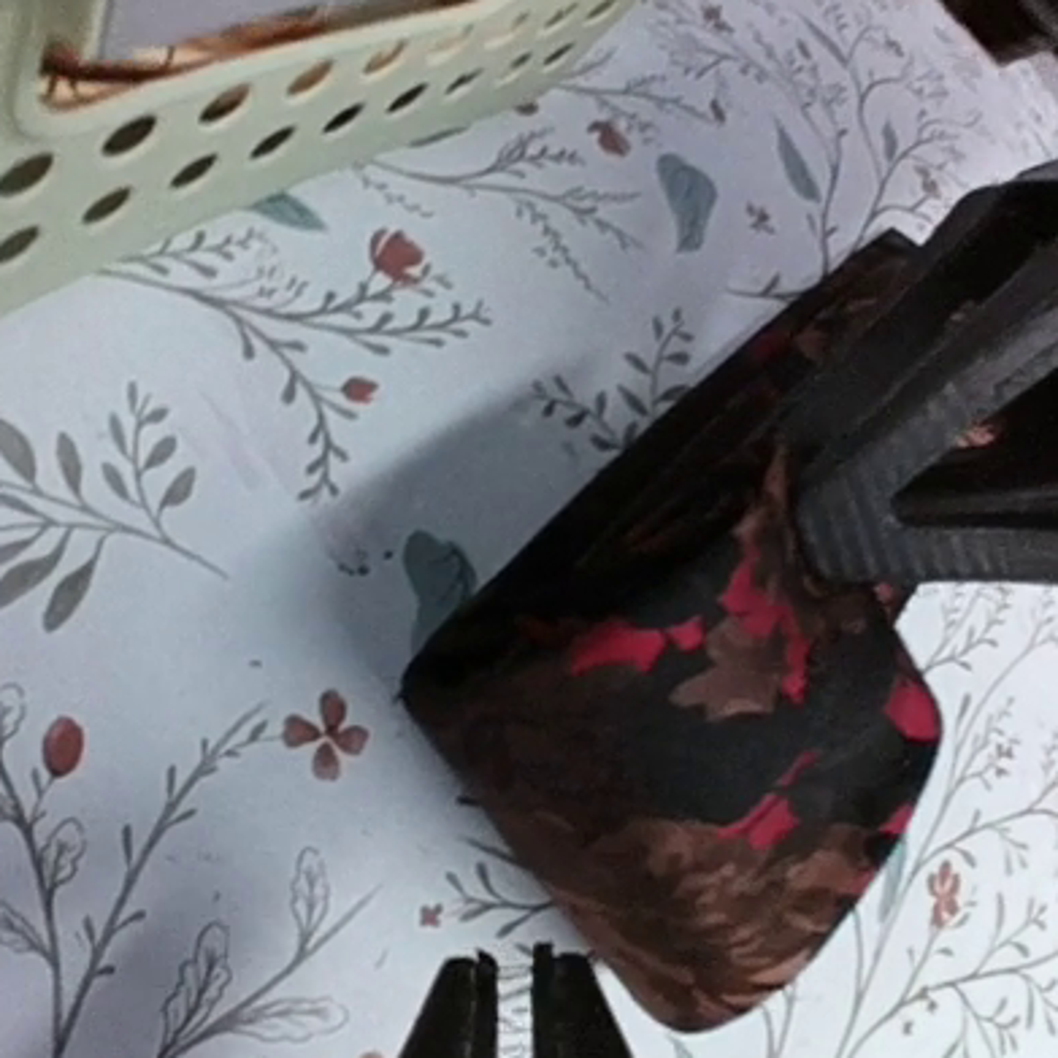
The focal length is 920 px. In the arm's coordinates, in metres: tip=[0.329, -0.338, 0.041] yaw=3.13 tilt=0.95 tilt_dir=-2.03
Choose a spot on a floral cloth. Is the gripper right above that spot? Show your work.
Floral cloth: pixel (74, 872)
Spot straight below the gripper: (384, 961)
Error right in the image: about -0.045 m
Error up in the image: about 0.010 m
Image right, in the arm's axes = (cos(yaw), sin(yaw)) = (cos(3.13), sin(3.13)) = (-1.000, 0.012)
Image up, in the arm's axes = (-sin(yaw), cos(yaw)) = (-0.012, -1.000)
Move = error right * image right + error up * image up = -0.045 * (-1.000, 0.012) + 0.010 * (-0.012, -1.000) = (0.045, -0.011) m
Target = tip + move = (0.329, -0.338) + (0.045, -0.011) = (0.374, -0.349) m
Distance to move = sqrt(0.045^2 + (-0.011)^2) = 0.046 m
Lined up (within 0.02 m)? 0.046 >= 0.02, so no
